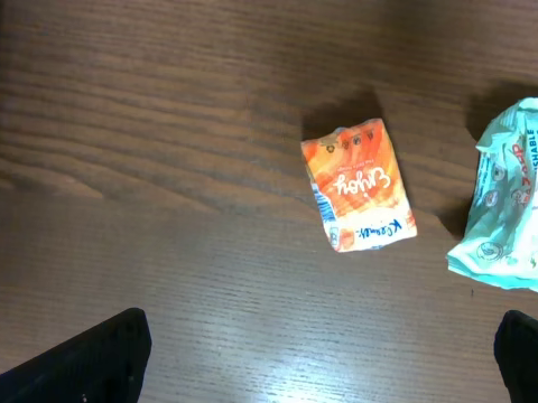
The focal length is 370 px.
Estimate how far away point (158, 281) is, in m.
0.244
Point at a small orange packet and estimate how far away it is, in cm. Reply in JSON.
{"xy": [359, 185], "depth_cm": 20.7}
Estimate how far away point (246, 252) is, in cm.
24.4
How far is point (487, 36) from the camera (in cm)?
23.8
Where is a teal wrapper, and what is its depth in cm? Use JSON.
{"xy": [516, 195], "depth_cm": 20.8}
